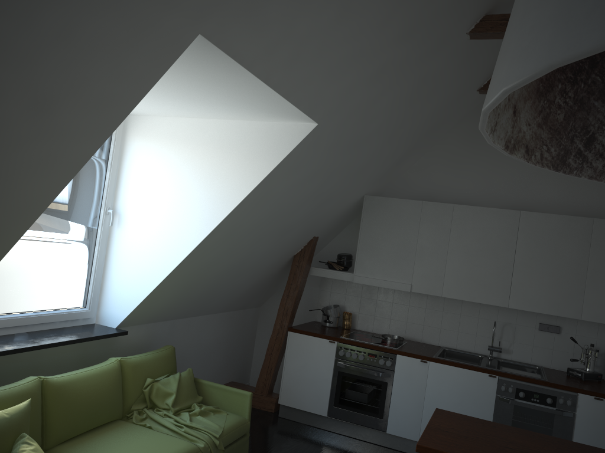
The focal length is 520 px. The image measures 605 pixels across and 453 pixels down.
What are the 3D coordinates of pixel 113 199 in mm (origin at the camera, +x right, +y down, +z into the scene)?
(-1460, -212, 4052)

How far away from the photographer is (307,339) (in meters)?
5.21

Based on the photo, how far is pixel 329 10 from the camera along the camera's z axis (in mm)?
2587

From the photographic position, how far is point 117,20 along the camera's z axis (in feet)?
6.05

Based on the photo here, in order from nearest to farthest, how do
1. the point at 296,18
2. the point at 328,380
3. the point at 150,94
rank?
the point at 296,18 → the point at 150,94 → the point at 328,380

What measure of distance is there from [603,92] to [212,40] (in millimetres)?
1787

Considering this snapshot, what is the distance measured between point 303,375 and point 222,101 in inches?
119

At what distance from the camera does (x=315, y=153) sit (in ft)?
12.5

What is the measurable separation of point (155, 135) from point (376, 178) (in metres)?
2.26

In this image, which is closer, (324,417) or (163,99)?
(163,99)

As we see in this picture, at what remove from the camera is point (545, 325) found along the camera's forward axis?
16.7ft

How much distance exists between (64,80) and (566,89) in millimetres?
1730

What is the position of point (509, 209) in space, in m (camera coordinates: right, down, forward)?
(1.93, -0.16, 4.88)

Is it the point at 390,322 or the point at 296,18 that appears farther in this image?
the point at 390,322

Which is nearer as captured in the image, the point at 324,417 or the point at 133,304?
the point at 133,304

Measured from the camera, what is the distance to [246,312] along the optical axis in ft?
19.4

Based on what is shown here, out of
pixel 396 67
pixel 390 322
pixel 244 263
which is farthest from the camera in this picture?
pixel 390 322

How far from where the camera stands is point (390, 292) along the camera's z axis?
5685mm

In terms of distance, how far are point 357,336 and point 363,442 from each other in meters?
0.99

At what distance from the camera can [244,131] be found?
3.68 m

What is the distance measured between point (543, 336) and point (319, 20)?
397 centimetres

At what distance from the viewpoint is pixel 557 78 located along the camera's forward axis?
71 centimetres

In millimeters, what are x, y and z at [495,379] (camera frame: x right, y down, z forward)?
(1674, 1330, 4545)
